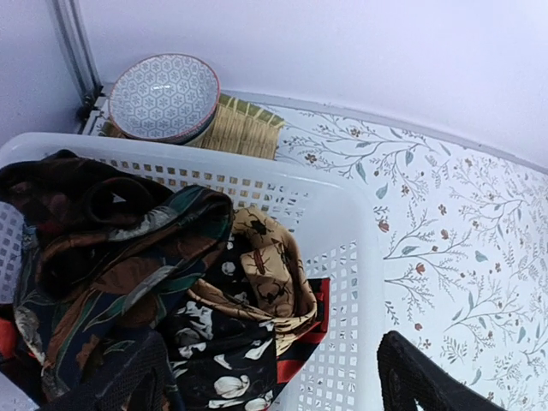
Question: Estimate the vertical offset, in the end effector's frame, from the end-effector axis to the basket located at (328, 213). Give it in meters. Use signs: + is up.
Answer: -0.030

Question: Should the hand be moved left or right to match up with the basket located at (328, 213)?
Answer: right

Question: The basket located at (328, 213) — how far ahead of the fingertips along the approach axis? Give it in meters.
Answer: 0.159

